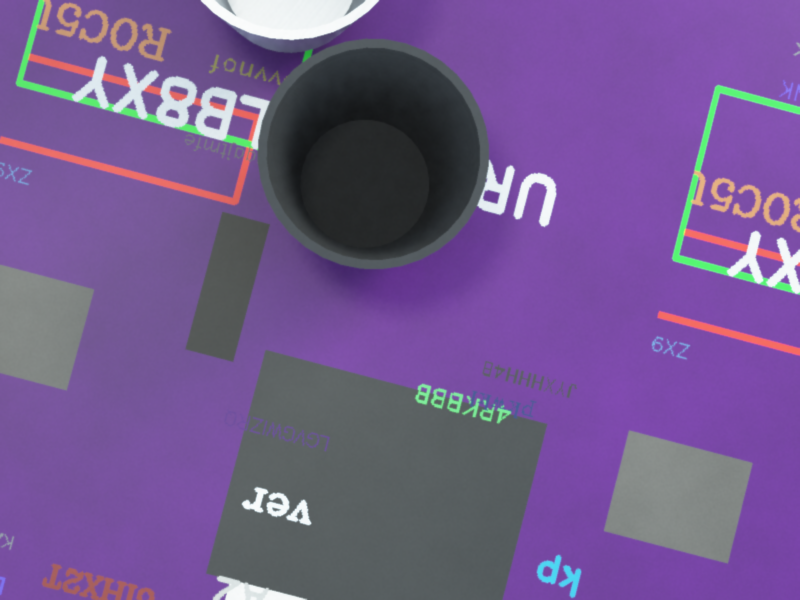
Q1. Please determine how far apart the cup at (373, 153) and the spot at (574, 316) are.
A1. 96 mm

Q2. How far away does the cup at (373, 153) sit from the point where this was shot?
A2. 768 mm

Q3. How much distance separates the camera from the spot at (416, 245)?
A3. 703 mm

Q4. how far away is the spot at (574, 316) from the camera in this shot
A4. 772 mm

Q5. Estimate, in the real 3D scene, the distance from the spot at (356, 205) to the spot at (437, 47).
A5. 67 mm

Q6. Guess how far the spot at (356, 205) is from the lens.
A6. 766 mm

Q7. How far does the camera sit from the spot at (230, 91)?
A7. 771 mm

